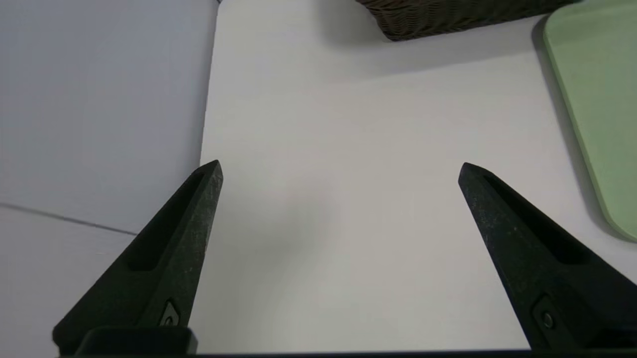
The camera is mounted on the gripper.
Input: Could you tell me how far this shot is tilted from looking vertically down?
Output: about 25°
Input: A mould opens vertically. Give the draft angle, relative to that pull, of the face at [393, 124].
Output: about 90°
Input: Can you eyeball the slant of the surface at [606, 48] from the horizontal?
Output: about 1°
